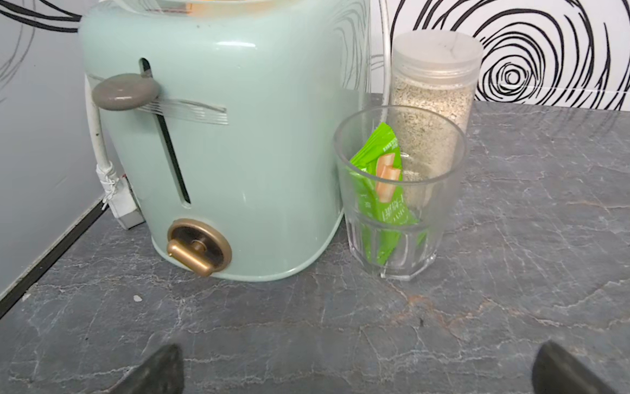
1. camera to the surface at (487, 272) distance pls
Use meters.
Roughly 0.255 m.
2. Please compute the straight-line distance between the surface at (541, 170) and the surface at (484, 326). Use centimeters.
Best guess: 18.0 cm.
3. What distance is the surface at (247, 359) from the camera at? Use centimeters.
It's 23.1 cm away.
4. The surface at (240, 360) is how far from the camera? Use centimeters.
It's about 23.2 cm away.
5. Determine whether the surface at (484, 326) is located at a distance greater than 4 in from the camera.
yes
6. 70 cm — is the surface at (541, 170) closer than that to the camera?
yes
